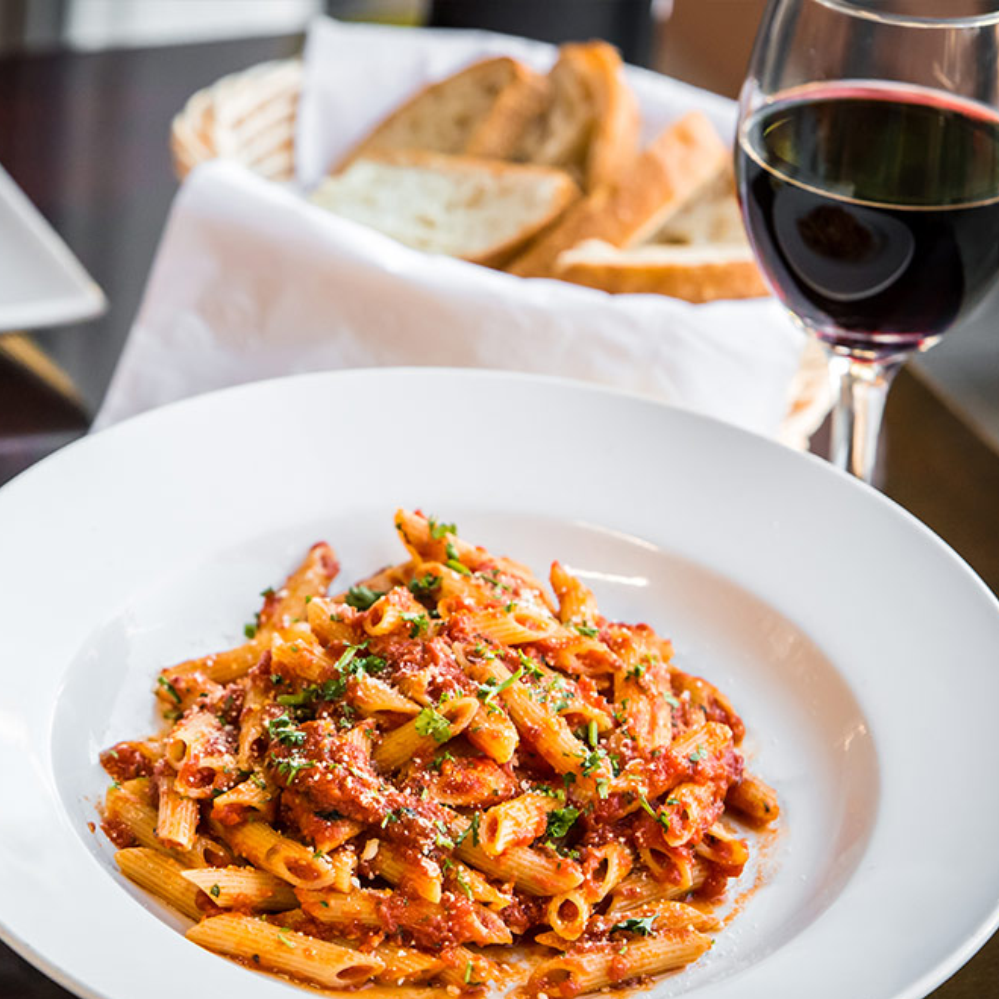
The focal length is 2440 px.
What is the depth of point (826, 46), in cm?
67.4
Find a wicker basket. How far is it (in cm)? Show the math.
Location: (270, 155)
Opposite edges: (193, 96), (829, 405)
Size in the image = √((829 − 193)² + (405 − 96)²) = 707 px
True size ≈ 25.6 cm
Distance from the camera = focal length × true size / size in the image = 2440 × 25.6 / 707 = 88.4 cm
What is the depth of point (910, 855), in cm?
59.8
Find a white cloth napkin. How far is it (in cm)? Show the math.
Location: (399, 294)
Opposite edges: (162, 240), (799, 337)
Size in the image = √((799 − 162)² + (337 − 240)²) = 644 px
True size ≈ 20.5 cm
Distance from the camera = focal length × true size / size in the image = 2440 × 20.5 / 644 = 77.7 cm
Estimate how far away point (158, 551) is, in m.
0.69
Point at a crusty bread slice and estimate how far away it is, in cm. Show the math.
Location: (450, 200)
Opposite edges: (314, 191), (563, 209)
Size in the image = √((563 − 314)² + (209 − 191)²) = 250 px
True size ≈ 9.0 cm
Distance from the camera = focal length × true size / size in the image = 2440 × 9.0 / 250 = 87.8 cm
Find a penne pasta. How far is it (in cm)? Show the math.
Location: (438, 789)
Opposite edges: (106, 770), (775, 807)
Size in the image = √((775 − 106)² + (807 − 770)²) = 670 px
True size ≈ 17.0 cm
Distance from the camera = focal length × true size / size in the image = 2440 × 17.0 / 670 = 61.9 cm
